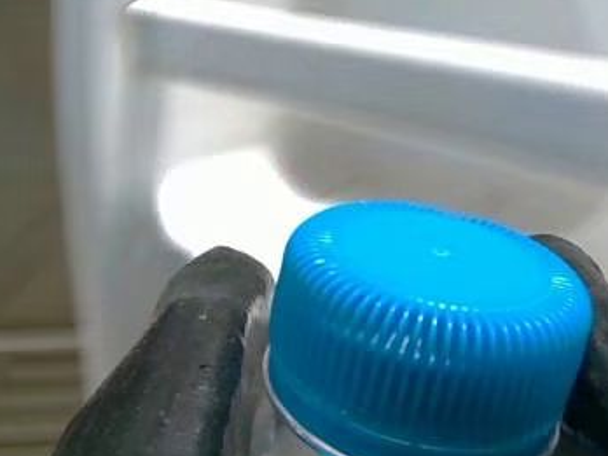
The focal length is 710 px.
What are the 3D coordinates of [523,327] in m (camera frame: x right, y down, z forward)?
(0.019, 0.009, 0.060)

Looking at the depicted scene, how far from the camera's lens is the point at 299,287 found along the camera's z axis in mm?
66

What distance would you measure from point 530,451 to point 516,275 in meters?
0.017

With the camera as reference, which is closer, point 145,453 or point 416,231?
point 145,453

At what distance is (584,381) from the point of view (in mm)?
66

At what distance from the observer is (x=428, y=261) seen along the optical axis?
0.226 feet

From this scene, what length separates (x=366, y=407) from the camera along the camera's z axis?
0.198ft

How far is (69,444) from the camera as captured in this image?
6.2cm

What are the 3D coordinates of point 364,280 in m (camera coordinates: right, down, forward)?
(0.005, 0.005, 0.063)

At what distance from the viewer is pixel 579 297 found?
0.068 metres

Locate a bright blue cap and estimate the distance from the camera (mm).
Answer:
[428, 327], 58 mm

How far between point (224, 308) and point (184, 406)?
1.4cm

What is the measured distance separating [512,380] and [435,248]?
0.059ft

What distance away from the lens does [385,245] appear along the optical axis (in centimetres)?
7.2

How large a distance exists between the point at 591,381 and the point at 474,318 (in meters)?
0.016

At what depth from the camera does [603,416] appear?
6.2 cm
